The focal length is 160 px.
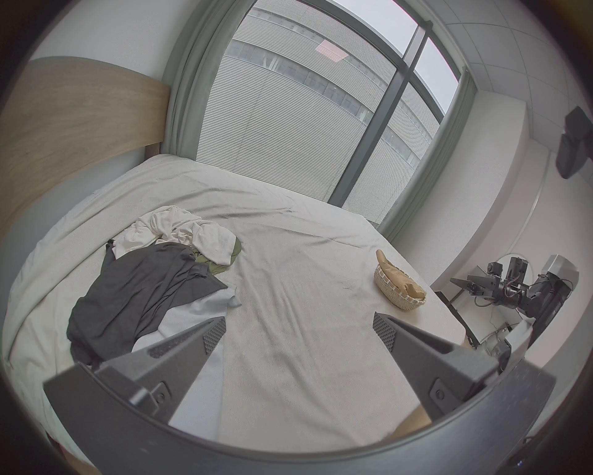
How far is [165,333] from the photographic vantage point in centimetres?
19.8

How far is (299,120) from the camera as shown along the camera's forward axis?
1.126 m

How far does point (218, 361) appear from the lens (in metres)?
0.223

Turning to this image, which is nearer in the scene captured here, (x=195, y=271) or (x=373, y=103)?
(x=195, y=271)

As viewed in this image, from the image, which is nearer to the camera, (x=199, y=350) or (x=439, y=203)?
(x=199, y=350)

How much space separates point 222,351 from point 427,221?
2290 mm

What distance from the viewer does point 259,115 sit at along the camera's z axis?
1034mm

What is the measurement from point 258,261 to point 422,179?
2004mm

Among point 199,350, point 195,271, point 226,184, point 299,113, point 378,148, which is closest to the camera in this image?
point 199,350

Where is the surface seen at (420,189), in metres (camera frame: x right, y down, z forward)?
(1.501, -0.571, 1.571)

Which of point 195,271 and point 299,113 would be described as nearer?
point 195,271

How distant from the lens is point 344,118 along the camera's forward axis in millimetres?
1189

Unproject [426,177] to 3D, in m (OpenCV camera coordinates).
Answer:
(1.521, -0.700, 1.475)

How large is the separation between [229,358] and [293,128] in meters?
1.446

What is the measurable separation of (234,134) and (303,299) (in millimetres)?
1256

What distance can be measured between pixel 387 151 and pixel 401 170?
1.022 ft

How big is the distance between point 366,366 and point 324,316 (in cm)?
17.8

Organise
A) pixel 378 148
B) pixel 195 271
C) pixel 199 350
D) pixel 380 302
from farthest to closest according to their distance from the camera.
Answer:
pixel 378 148 > pixel 380 302 > pixel 195 271 > pixel 199 350

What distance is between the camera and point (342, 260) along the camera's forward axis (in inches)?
27.40

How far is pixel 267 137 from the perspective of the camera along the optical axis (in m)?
1.146

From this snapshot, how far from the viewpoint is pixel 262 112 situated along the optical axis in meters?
1.025

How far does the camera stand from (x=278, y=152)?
123.7cm

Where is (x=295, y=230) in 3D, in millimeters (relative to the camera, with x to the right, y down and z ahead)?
(-2, -33, 738)
